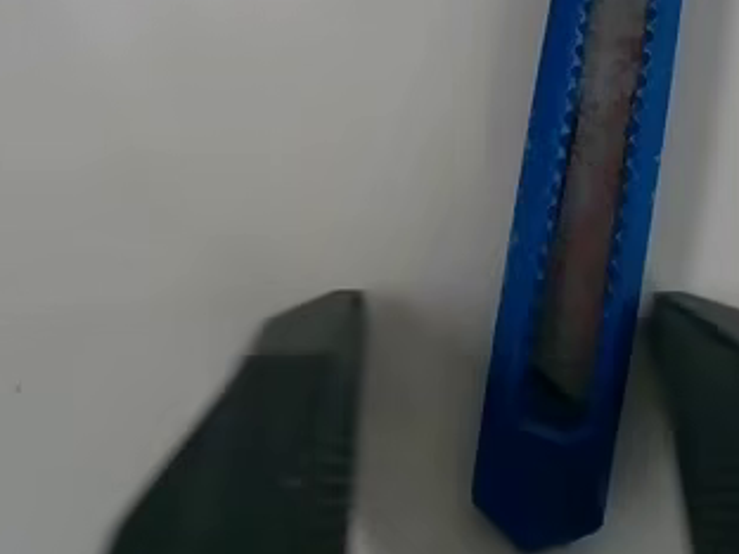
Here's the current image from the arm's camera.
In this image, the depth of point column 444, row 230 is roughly 10.3 cm.
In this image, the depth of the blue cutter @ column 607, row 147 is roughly 9.7 cm.
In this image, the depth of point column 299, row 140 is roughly 10.8 cm.
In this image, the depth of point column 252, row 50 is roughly 11.0 cm.
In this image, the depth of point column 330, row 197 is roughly 10.6 cm.
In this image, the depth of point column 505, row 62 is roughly 10.4 cm.
